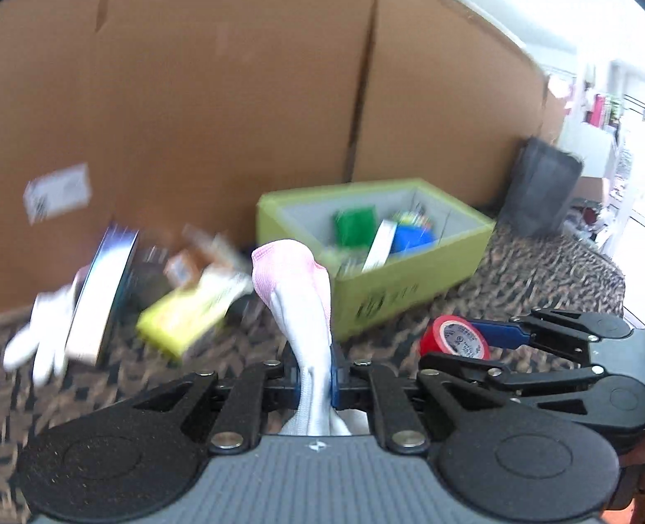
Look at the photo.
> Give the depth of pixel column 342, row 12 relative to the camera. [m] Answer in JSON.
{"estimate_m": 0.301}
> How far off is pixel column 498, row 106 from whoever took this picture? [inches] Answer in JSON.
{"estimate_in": 22.0}
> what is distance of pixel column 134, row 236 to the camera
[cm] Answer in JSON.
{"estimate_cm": 29.4}
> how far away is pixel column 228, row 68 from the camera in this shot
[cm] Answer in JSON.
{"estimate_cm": 27.9}
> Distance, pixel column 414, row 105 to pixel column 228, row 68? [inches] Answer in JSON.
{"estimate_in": 11.8}
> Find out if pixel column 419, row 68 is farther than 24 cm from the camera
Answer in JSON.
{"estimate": true}
